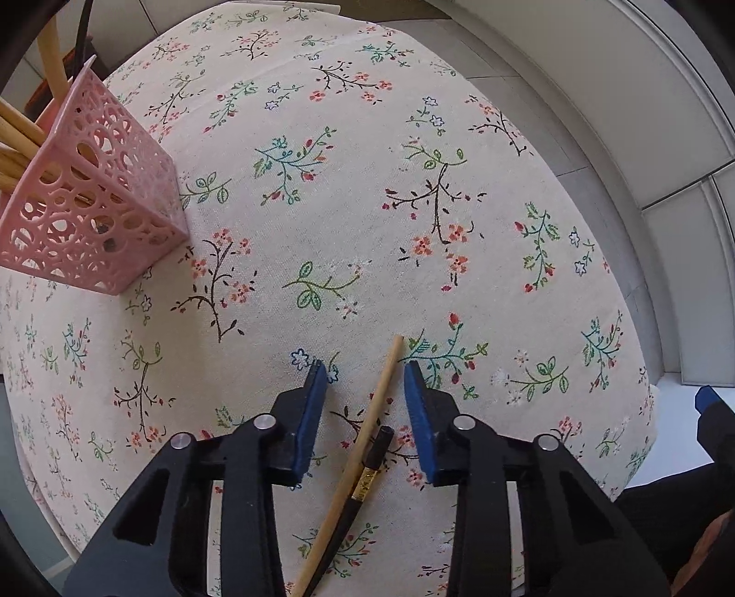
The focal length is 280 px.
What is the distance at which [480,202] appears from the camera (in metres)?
0.139

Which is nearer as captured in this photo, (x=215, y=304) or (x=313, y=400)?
(x=313, y=400)

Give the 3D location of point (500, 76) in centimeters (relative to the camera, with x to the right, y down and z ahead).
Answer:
(32.8, -55.3, 47.7)

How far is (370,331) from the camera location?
5.05 inches

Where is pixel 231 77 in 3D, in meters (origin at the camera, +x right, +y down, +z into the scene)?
(-0.104, -0.170, 0.147)

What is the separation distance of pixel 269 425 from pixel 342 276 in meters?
0.076

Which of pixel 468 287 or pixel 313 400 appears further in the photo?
pixel 468 287

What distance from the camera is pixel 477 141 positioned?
144 millimetres

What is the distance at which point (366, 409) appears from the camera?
0.406ft

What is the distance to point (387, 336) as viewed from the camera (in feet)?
0.421

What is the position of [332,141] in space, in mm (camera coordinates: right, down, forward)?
(-19, -89, 140)

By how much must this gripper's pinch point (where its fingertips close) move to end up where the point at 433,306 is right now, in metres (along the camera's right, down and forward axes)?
(0.031, -0.032, 0.000)

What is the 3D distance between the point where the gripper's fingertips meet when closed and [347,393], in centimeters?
1.3

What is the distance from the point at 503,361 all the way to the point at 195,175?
20.1 centimetres

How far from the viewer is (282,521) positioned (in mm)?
113

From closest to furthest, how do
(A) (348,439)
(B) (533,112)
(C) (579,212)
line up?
(A) (348,439)
(C) (579,212)
(B) (533,112)

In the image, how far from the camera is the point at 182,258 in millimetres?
129

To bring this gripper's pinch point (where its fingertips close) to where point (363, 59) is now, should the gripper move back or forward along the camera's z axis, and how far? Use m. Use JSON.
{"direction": "forward", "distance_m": 0.021}

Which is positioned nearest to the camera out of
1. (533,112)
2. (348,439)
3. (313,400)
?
(313,400)

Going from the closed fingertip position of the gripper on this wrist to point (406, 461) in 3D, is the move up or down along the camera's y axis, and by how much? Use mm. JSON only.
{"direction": "down", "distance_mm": 44}

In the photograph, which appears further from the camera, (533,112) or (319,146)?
(533,112)

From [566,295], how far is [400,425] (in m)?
0.117

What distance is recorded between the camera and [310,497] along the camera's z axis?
4.59 inches

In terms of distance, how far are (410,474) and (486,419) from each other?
0.047m

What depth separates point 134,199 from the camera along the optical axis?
8.1 centimetres

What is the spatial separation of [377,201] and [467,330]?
7.7cm

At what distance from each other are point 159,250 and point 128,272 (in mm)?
25
